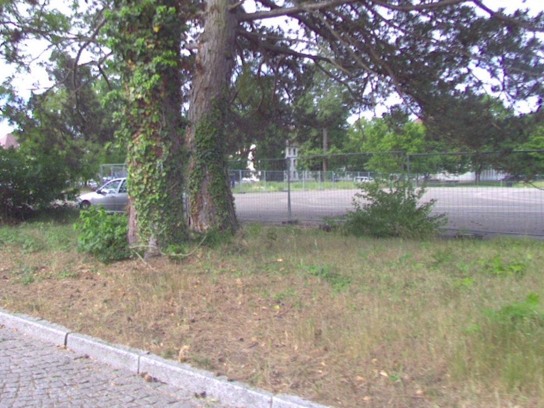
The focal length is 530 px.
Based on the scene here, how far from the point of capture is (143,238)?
7.06 m

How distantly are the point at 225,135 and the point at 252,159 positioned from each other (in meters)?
7.16

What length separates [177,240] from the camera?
7247 mm

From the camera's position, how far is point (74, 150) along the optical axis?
14094 millimetres

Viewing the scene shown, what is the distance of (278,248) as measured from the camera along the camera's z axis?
8.76 metres

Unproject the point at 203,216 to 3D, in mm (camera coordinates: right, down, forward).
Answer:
(-1210, 203, 9194)

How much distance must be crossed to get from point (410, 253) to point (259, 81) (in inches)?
278

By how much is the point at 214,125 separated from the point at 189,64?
75.9 inches

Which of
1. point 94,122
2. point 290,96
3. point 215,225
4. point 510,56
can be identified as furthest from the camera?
point 290,96

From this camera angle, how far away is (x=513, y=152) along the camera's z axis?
11392 mm

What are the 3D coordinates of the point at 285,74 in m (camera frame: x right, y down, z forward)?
(0.37, -3.63, 15.30)

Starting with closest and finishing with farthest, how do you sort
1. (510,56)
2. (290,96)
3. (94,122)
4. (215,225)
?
(215,225), (510,56), (94,122), (290,96)

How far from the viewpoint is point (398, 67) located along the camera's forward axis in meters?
11.8

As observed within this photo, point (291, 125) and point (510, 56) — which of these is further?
point (291, 125)

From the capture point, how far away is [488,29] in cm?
975

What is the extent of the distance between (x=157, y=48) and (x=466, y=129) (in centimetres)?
670

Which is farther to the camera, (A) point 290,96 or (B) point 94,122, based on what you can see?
(A) point 290,96

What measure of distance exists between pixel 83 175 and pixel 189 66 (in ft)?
30.8

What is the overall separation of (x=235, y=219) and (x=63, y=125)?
6.66 m

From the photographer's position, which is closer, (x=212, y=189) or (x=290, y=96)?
(x=212, y=189)

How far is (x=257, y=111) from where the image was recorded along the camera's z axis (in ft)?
51.8

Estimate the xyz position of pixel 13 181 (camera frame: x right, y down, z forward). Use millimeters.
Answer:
(-6841, -554, 13269)

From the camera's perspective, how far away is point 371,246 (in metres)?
9.79
